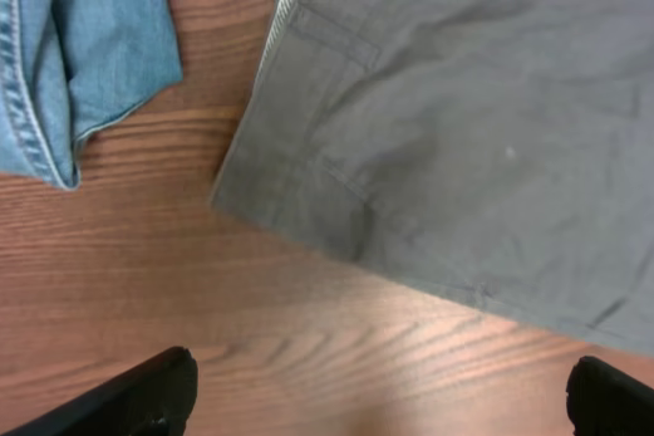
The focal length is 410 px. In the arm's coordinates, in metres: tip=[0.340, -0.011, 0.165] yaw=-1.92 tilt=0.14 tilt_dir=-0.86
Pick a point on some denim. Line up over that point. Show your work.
Denim: pixel (80, 58)
Spot straight below the gripper: (365, 191)
Gap right in the picture: about -0.145 m
Gap up in the picture: about 0.077 m
Picture right, in the arm's axes = (cos(yaw), sin(yaw)) = (cos(-1.92), sin(-1.92)) = (-0.342, -0.940)
Picture up, in the arm's axes = (-sin(yaw), cos(yaw)) = (0.940, -0.342)
Move = gap right * picture right + gap up * picture up = -0.145 * (-0.342, -0.940) + 0.077 * (0.940, -0.342) = (0.122, 0.110) m
Goal = tip + move = (0.340, -0.011) + (0.122, 0.110) = (0.462, 0.099) m
Distance to move = sqrt(0.122^2 + 0.110^2) = 0.164 m
Lined up before the move (within 0.02 m)? 0.164 >= 0.02, so no
